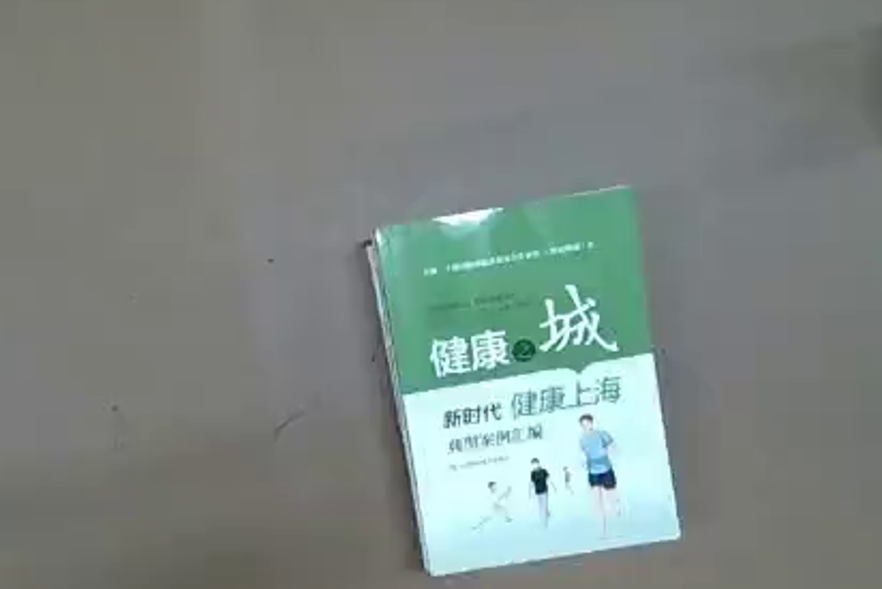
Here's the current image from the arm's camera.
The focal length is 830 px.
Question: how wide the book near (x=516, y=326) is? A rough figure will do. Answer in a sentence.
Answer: My estimate is 7 inches.

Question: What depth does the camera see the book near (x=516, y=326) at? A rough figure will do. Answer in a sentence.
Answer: I'd estimate 22 inches.

